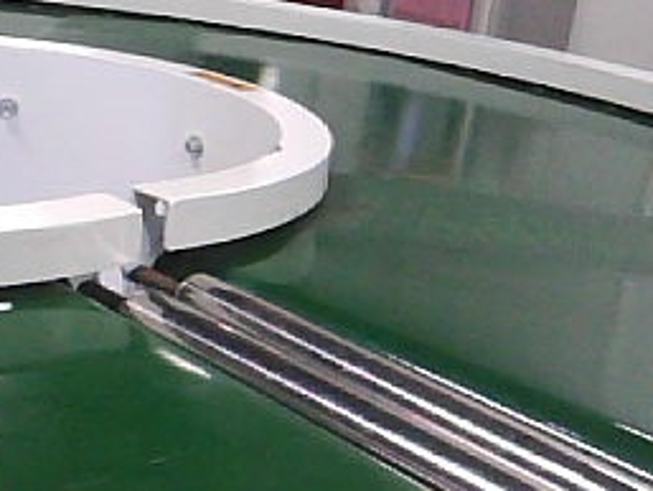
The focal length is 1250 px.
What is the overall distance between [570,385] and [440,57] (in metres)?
0.967

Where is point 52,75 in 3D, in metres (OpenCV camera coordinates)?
(-0.254, -0.158, 1.164)

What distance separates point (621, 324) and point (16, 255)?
1.148 ft

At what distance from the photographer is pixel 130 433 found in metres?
0.533

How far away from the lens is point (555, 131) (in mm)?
1267

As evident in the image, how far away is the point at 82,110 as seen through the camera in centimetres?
115.9

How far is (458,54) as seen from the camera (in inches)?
61.49

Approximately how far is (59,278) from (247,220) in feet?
0.471

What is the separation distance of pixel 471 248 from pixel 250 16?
2.928 feet

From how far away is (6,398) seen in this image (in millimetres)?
552

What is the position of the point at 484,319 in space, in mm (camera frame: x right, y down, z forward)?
(90, 43, 731)

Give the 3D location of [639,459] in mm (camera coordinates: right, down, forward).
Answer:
(141, 97, 582)

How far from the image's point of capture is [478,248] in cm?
86.5

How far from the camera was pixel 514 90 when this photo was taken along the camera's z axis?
1.461m

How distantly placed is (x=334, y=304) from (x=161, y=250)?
10.7 centimetres

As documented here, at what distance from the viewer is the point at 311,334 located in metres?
0.678

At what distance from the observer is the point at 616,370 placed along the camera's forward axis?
680 millimetres
